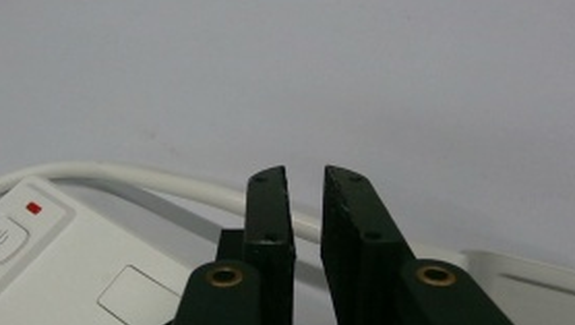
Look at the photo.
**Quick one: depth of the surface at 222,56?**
Roughly 23.1 centimeters from the viewpoint.

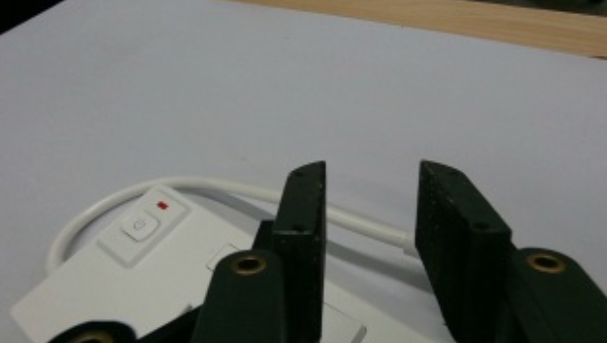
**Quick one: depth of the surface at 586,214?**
Roughly 19.0 centimeters from the viewpoint.

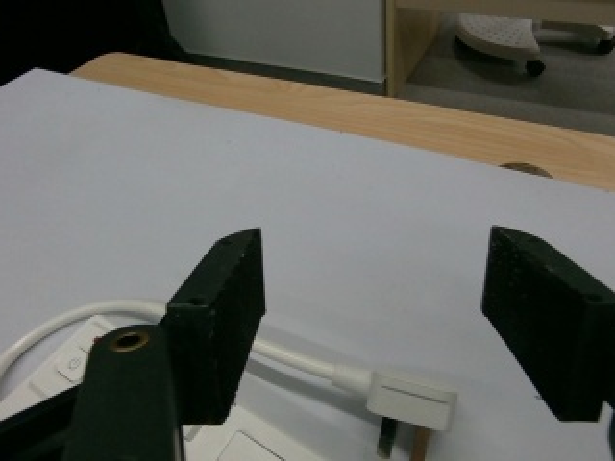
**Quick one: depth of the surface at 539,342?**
Roughly 7.9 centimeters from the viewpoint.

